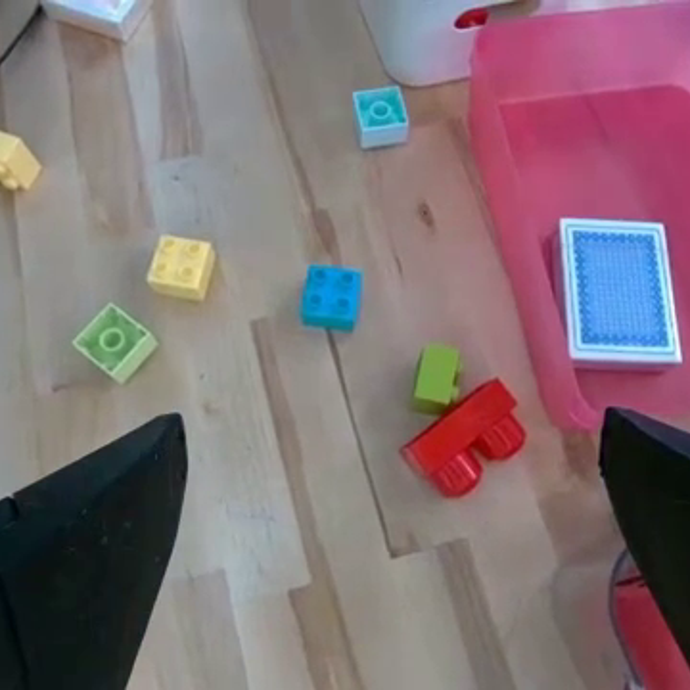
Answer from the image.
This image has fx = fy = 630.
If a card slides sideways across the lens and the small olive-green block located at [115, 344] is still visible after the yellow block located at [0, 160] is hidden, which side did the card come from, right or left?
(A) right
(B) left
-> B
Wedging a spacer between the teal-topped block located at [380, 106] and the small olive-green block located at [115, 344], should it be placed just left or right of the small olive-green block located at [115, 344] in the image?
(A) right
(B) left
-> A
For a loop over y counting up from 0 in top-left-origin pixel coordinates, which is reached first, the small olive-green block located at [115, 344] or the yellow block located at [0, 160]?
(A) the yellow block
(B) the small olive-green block
-> A
Starting at the yellow block located at [0, 160] and applying the offset to the teal-topped block located at [380, 106] twice, on which side of the teal-topped block located at [380, 106] do you land, right or left?
(A) left
(B) right
-> B
If the pink tray located at [641, 117] had to be moved to sit on the centre marker, should it go right or left?
(A) left
(B) right
-> A
